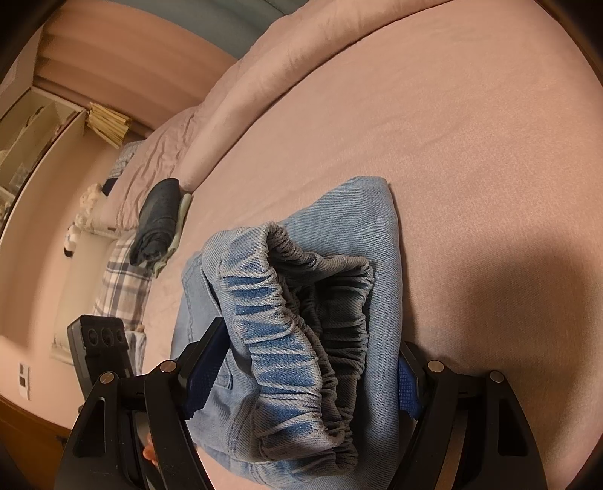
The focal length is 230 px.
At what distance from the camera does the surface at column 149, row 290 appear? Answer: 0.671 m.
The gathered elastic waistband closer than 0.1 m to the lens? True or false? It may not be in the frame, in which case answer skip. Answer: True.
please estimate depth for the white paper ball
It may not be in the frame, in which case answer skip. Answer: skip
